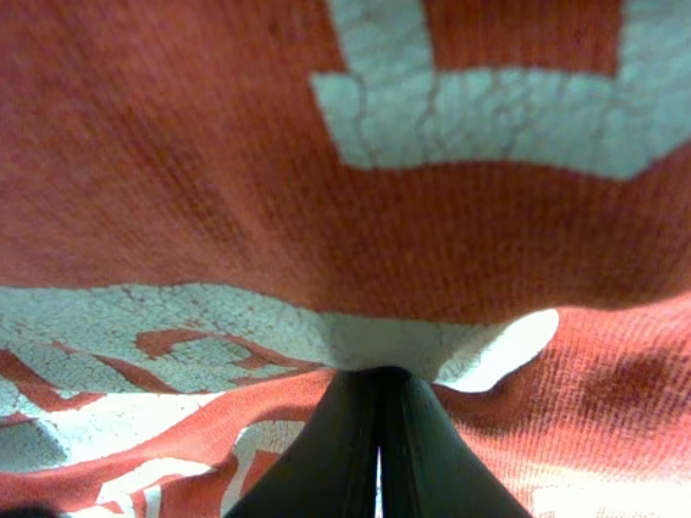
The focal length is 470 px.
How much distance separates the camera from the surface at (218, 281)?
Roughly 8.4 centimetres
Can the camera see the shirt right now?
Yep
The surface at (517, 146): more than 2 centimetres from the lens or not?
Yep
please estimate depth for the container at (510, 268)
No container in view, so I can't say.
